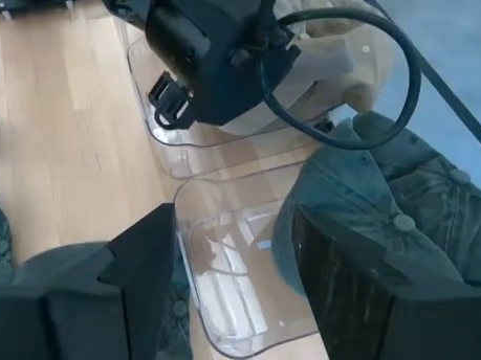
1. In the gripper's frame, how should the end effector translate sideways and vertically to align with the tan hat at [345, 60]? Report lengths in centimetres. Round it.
15 cm right / 4 cm up
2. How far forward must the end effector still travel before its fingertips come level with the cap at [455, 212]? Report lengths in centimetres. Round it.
Approx. 16 cm
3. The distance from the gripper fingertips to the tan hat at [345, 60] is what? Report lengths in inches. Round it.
Approx. 13 in
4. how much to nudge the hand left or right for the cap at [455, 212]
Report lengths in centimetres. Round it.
20 cm right
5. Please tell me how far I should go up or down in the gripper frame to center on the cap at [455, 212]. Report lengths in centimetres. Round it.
7 cm down
